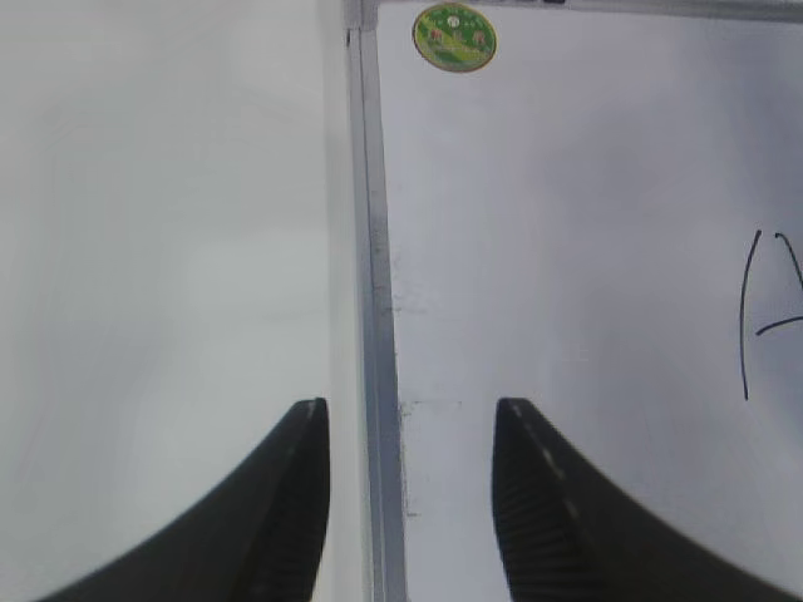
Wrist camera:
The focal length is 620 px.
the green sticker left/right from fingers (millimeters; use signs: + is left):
-28
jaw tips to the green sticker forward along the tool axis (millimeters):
319
